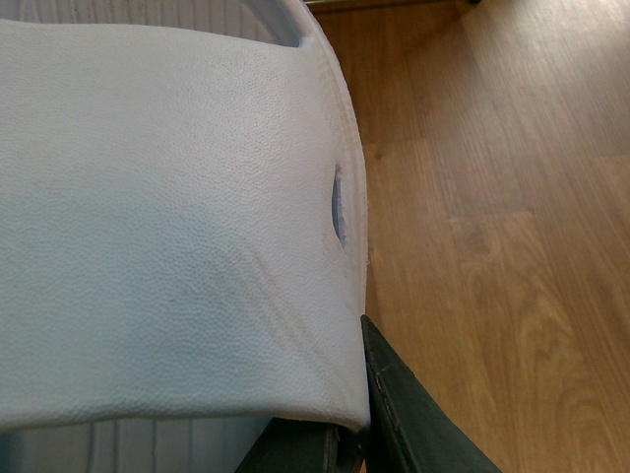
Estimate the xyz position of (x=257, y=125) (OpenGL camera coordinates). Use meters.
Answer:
(-0.011, 0.021, -0.071)

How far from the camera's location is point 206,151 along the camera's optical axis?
0.07 m

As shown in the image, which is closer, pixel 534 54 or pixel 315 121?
pixel 315 121

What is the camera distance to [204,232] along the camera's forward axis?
0.200ft

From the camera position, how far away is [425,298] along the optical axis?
0.47m

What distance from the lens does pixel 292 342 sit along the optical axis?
0.06m

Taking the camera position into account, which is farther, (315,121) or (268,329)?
(315,121)

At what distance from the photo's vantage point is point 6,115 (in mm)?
66

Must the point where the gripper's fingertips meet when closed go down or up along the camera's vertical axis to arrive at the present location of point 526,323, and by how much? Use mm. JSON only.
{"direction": "down", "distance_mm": 72}

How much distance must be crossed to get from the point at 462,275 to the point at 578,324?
0.450ft

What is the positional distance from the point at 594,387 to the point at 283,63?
0.49 m

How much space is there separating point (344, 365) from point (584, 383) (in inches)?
18.21

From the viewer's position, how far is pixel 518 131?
0.58 m

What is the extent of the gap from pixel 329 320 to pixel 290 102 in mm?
43

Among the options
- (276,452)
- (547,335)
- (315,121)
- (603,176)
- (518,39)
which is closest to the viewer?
(276,452)

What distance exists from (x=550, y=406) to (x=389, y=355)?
16.88 inches

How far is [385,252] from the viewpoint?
1.618 feet

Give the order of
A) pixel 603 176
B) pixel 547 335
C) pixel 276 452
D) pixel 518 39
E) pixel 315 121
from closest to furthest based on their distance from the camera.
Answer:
pixel 276 452, pixel 315 121, pixel 547 335, pixel 603 176, pixel 518 39

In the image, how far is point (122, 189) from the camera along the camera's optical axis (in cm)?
6.1

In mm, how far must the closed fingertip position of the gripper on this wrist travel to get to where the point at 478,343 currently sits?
393

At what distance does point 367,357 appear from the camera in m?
0.08

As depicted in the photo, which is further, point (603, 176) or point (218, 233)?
point (603, 176)

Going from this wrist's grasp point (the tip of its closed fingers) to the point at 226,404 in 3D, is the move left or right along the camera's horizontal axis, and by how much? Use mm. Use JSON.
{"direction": "left", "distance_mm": 21}

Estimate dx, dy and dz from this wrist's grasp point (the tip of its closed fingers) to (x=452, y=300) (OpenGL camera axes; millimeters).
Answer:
(154, -47, -363)

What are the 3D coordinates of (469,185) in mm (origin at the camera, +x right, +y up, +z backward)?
(210, 76, -535)

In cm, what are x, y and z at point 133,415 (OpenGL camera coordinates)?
(-2.6, -2.5, -5.5)

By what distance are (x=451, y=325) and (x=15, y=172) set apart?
0.45m
